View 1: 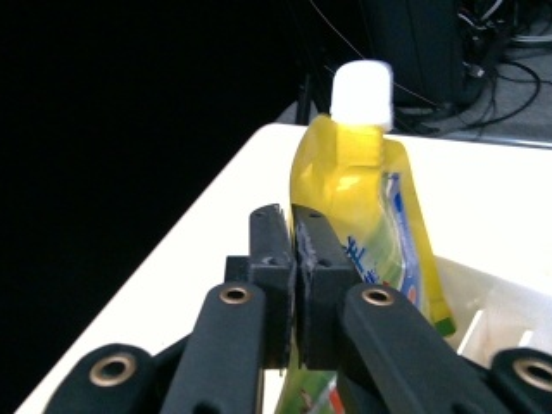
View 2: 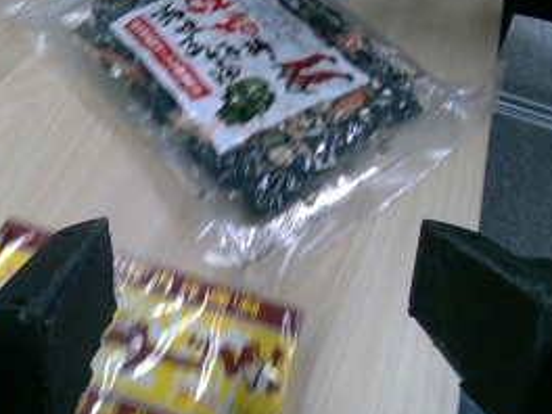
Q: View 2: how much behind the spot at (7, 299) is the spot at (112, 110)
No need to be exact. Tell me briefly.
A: Estimated 174mm.
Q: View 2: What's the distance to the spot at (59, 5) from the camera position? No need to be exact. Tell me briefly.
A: Around 279mm.
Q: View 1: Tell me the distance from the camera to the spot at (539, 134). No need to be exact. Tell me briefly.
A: Approximately 1175mm.
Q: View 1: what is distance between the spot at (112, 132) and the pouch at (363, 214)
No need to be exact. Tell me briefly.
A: ~974mm
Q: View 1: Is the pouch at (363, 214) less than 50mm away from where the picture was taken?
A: no
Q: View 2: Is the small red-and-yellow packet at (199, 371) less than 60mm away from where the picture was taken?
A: no
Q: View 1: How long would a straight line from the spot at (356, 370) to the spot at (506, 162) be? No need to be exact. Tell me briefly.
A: roughly 332mm
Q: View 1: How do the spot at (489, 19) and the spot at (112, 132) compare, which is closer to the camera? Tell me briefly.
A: The spot at (112, 132).
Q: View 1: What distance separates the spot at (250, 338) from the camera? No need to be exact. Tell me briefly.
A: About 60mm.
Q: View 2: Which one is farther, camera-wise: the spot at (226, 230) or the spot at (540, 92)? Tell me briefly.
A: The spot at (540, 92) is further away.
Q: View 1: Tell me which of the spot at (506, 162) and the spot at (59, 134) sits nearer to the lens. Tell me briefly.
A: The spot at (506, 162) is closest.
